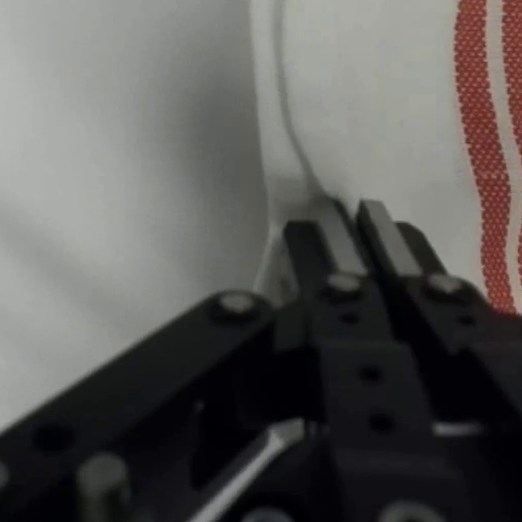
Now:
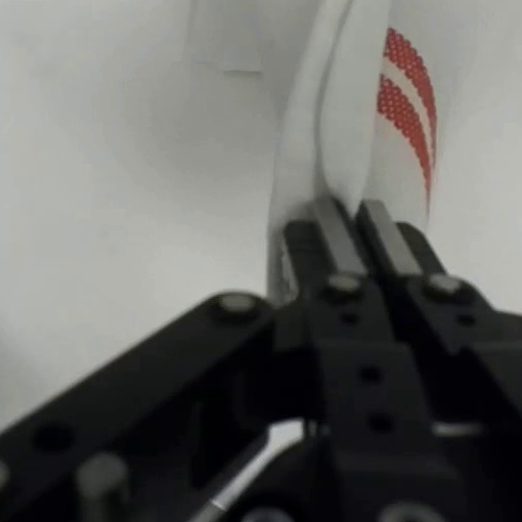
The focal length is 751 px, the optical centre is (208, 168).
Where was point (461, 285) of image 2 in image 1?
on the gripper
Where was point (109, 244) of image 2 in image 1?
out of view
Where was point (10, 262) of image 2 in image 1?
out of view
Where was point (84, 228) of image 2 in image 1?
out of view
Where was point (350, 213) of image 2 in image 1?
on the gripper
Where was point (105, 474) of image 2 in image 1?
on the gripper
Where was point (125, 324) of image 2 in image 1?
out of view
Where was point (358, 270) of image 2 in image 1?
on the gripper
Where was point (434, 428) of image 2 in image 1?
on the gripper
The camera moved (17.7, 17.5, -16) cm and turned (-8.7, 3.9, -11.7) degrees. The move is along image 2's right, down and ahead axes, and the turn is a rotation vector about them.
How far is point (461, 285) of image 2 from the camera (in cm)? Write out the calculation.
In image 1: it moves with the camera, so can't triangulate
Depth by eye ≈ 13.0 cm
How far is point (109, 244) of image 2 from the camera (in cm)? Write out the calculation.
In image 1: out of view, so can't triangulate
Depth by eye ≈ 53.4 cm
